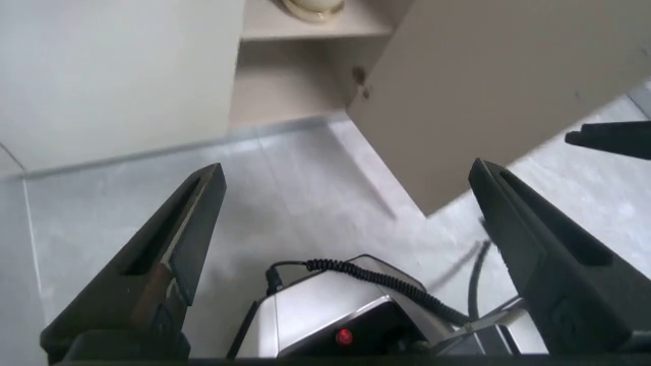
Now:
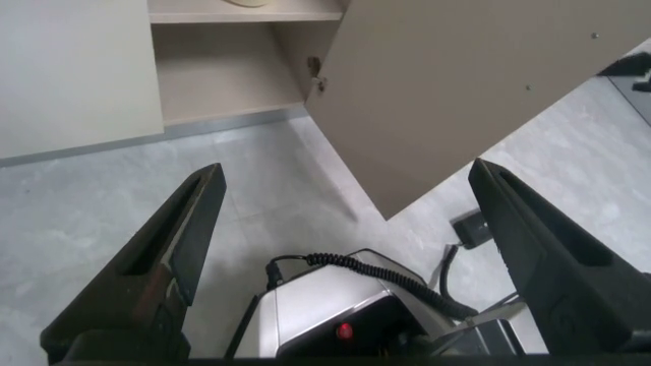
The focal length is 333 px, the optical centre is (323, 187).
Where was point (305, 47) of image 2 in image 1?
[350, 60]
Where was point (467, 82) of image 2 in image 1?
[519, 89]
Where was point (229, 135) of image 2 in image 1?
[275, 140]
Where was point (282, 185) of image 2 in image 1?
[325, 186]
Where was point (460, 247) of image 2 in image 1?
[489, 244]
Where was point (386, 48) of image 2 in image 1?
[438, 59]
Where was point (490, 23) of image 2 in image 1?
[545, 38]
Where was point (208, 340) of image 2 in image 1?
hidden
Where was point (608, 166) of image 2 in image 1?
[622, 167]
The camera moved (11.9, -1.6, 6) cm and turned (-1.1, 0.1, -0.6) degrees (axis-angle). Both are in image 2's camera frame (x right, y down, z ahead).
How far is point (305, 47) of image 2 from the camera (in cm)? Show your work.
Same point in image 1: (350, 60)
Lens distortion: small
Without the rotation = (350, 60) rotated by (1.1, -0.1, 0.6) degrees = (351, 53)
Shift in x = 351 - 305 = 46 px
Pixels from centre = 351 - 323 = 28 px
Depth = (focal length * move right - pixels from centre * move ahead) / shift = (333 * 11.9 - 28 * 6) / 46 = (3962.7 - 168) / 46 = 3794.7 / 46 = 82.5 cm
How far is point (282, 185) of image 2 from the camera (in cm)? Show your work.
Same point in image 1: (325, 186)
Lens distortion: small
Without the rotation = (325, 186) rotated by (1.1, -0.1, 0.6) degrees = (324, 180)
Shift in x = 324 - 282 = 42 px
Pixels from centre = 324 - 323 = 1 px
Depth = (focal length * move right - pixels from centre * move ahead) / shift = (333 * 11.9 - 1 * 6) / 42 = (3962.7 - 6) / 42 = 3956.7 / 42 = 94.2 cm
